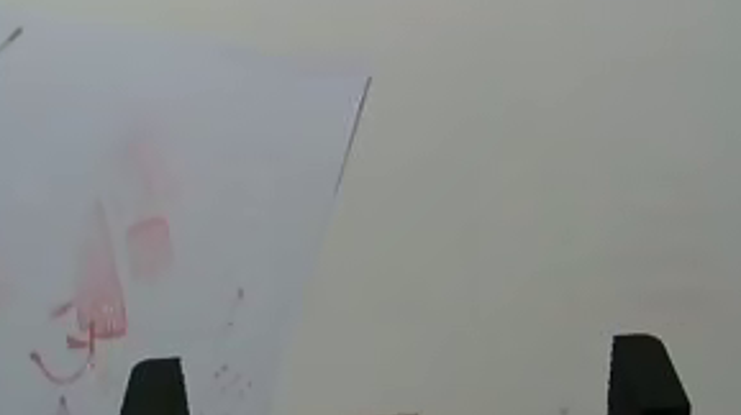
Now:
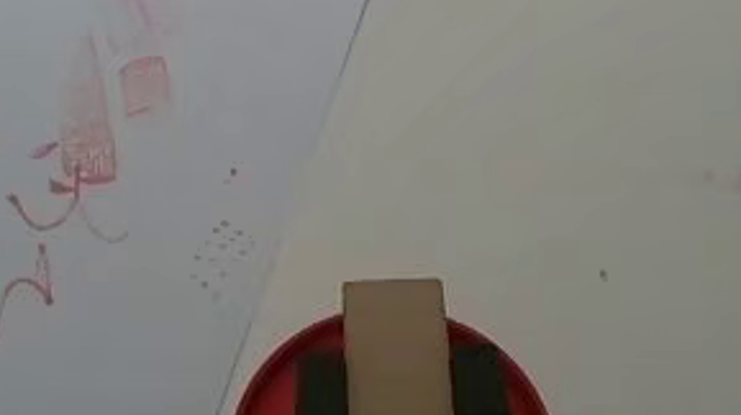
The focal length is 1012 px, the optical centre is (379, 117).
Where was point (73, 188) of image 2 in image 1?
[88, 343]
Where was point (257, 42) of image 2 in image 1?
[248, 199]
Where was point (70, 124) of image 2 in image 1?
[83, 284]
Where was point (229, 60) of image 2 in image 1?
[224, 217]
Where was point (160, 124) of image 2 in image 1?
[164, 280]
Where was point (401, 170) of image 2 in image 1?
[382, 311]
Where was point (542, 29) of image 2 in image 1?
[503, 173]
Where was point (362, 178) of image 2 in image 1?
[347, 320]
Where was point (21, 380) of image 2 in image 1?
out of view
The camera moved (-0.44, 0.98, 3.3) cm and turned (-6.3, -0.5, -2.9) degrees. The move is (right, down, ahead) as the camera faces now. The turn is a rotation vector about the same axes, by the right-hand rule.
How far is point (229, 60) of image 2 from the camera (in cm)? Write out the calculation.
In image 1: (224, 217)
Lens distortion: small
Without the rotation = (224, 217) rotated by (6.3, 0.5, 2.9) degrees = (232, 98)
Shift in y = 98 - 60 = 38 px
Pixels from centre = 98 - 117 = -19 px
Depth = (focal length * move down - pixels from centre * move ahead) / shift = (1012 * 0.98 - (-19) * 3.3) / 38 = (991.76 - (-62.7)) / 38 = 1054.46 / 38 = 27.7 cm
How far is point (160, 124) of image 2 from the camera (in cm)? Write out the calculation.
In image 1: (164, 280)
Lens distortion: small
Without the rotation = (164, 280) rotated by (6.3, 0.5, 2.9) degrees = (170, 157)
Shift in y = 157 - 124 = 33 px
Pixels from centre = 157 - 117 = 40 px
Depth = (focal length * move down - pixels from centre * move ahead) / shift = (1012 * 0.98 - 40 * 3.3) / 33 = (991.76 - 132) / 33 = 859.76 / 33 = 26.1 cm
